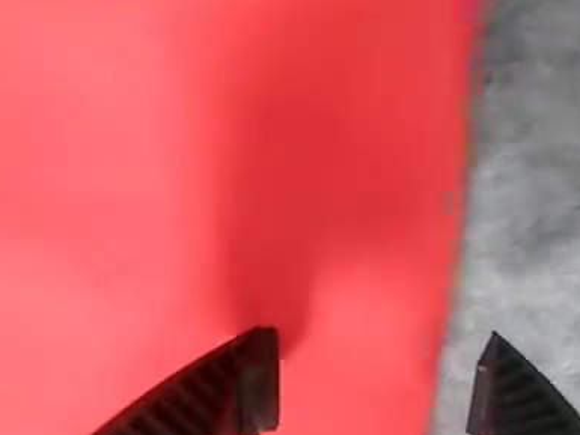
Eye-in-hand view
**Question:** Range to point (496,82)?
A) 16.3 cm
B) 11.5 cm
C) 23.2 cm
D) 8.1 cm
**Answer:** B)

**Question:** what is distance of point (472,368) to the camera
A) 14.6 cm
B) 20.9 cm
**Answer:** A)

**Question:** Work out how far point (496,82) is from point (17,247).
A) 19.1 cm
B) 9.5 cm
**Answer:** B)

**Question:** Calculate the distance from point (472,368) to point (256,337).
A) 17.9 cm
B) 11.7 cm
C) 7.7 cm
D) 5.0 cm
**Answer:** D)

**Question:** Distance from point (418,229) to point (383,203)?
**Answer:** 0.9 cm

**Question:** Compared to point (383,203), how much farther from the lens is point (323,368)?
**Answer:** 2.0 cm

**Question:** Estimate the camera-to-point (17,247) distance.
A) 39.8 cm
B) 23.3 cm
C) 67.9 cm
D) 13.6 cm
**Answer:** D)

